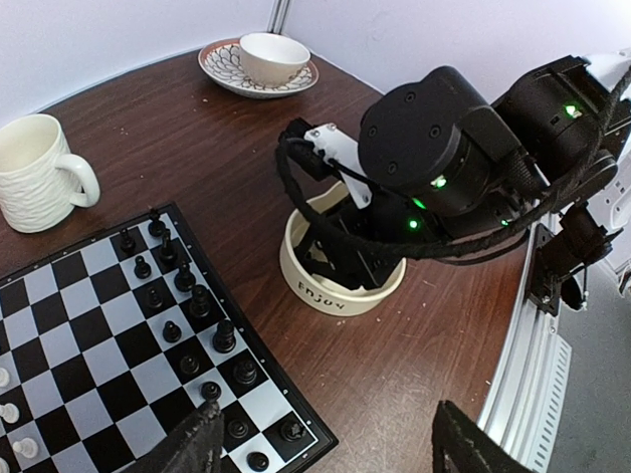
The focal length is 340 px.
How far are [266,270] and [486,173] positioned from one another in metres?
0.23

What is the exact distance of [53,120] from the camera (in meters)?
0.26

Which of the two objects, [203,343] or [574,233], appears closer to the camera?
[203,343]

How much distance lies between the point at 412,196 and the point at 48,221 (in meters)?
0.34

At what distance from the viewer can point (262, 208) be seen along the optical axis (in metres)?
0.38

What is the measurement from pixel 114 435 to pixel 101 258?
0.514 ft

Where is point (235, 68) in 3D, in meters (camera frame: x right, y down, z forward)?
(-0.142, -0.295, 0.536)

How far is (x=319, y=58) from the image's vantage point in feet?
2.20

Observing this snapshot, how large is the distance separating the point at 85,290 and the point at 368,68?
2.272ft

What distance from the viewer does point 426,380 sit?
30.8cm

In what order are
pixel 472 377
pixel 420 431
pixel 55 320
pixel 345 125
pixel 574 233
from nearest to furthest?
pixel 55 320 → pixel 420 431 → pixel 472 377 → pixel 574 233 → pixel 345 125

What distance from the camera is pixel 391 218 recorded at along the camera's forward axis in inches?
9.36

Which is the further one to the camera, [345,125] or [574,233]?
[345,125]

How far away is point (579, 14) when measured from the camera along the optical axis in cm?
37.6

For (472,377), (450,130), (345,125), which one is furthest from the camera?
(345,125)

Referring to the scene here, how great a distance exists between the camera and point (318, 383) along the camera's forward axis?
0.28m

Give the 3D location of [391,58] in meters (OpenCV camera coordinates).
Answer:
(0.160, -0.383, 0.648)

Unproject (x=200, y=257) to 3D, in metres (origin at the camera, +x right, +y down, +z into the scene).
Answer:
(-0.107, 0.019, 0.302)

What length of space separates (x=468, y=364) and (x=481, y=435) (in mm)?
307

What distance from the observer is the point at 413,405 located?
28.8 centimetres

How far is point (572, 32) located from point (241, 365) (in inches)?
27.79

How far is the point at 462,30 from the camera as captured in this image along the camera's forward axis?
1.729ft
